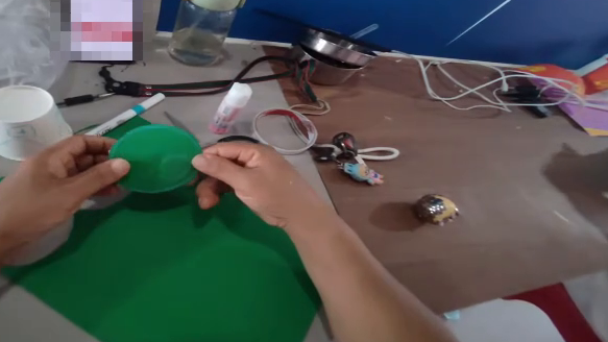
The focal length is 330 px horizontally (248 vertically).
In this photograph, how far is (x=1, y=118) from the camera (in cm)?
21.8

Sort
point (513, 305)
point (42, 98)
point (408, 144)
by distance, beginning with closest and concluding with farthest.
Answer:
1. point (42, 98)
2. point (408, 144)
3. point (513, 305)

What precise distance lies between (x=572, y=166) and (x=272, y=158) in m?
0.615

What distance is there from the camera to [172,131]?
25.1 cm

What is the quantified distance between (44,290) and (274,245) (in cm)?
19.4

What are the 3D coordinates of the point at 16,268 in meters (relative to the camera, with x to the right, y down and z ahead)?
(-0.218, 0.100, 0.243)

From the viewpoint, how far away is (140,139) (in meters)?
0.242

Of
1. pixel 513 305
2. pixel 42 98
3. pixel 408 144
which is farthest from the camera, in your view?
pixel 513 305

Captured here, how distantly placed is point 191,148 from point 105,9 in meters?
0.640

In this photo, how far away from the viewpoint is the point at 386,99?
0.558 metres

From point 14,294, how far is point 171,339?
0.402 feet

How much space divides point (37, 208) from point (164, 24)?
15.41 inches

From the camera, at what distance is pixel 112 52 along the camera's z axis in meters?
0.352

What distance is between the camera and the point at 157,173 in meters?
0.259

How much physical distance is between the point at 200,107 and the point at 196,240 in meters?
0.204

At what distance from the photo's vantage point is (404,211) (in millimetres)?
447

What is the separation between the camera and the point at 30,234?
0.196 meters

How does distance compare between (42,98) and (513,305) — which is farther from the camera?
(513,305)

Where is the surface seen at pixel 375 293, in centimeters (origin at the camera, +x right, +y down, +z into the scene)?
(4.7, 11.5, 30.0)

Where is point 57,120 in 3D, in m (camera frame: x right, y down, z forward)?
(-0.218, -0.054, 0.255)

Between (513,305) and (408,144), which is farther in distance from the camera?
(513,305)

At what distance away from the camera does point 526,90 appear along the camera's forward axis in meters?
0.782
